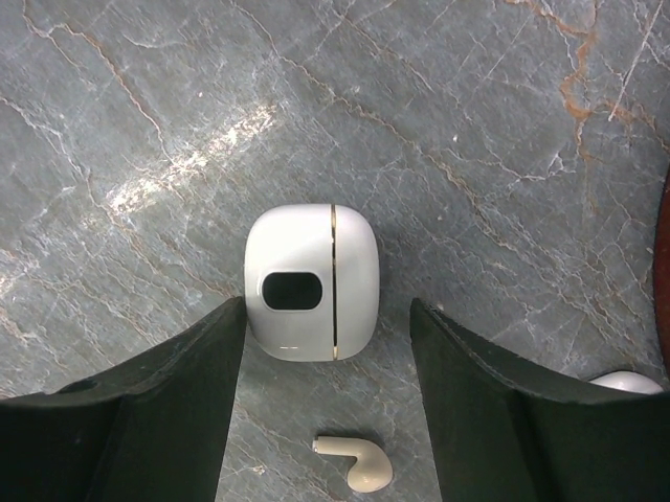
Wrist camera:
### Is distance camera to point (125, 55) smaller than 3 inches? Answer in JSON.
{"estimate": false}

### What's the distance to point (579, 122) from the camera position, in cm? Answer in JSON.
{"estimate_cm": 14.8}

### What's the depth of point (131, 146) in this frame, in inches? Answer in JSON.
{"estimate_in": 5.7}

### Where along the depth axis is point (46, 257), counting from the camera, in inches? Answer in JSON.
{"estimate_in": 5.9}

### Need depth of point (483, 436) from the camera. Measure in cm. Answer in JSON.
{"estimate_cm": 7.9}

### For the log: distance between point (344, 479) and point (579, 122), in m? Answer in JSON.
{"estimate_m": 0.164}

